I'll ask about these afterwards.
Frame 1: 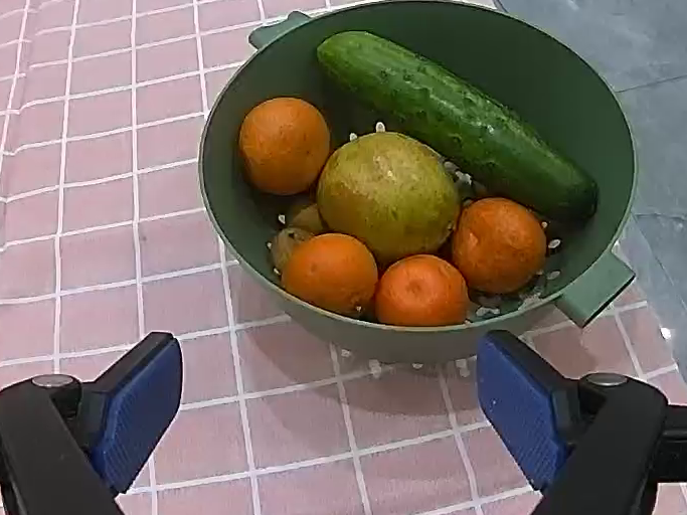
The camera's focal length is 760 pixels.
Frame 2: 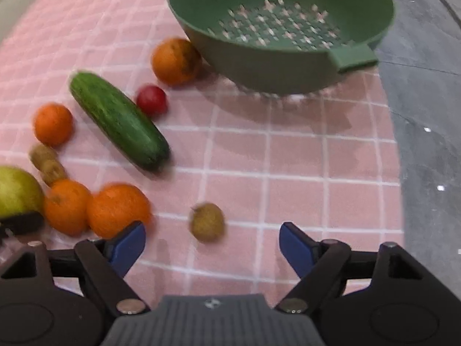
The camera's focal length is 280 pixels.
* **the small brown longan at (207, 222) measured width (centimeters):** 2.5
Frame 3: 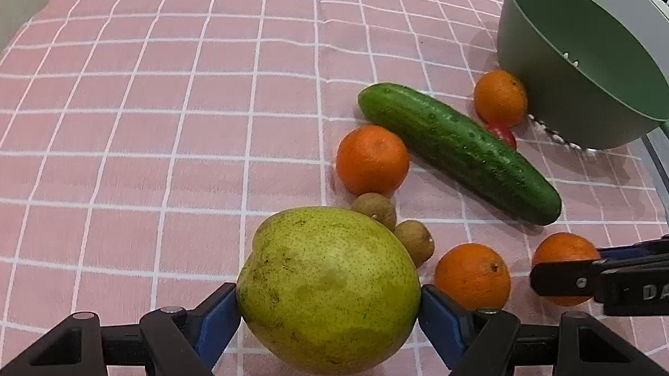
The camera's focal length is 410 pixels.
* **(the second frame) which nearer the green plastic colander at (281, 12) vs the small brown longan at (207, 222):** small brown longan
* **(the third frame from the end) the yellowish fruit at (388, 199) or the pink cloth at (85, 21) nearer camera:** yellowish fruit
